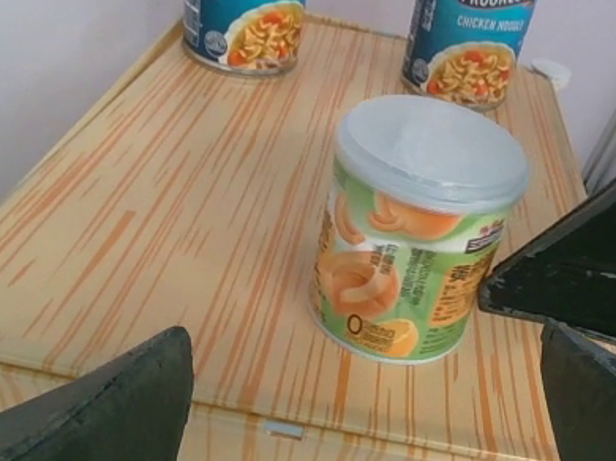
For the fingers to line up with the small pale-lidded can at pixel (430, 177), the hand should shift 0.8 inches to the right.
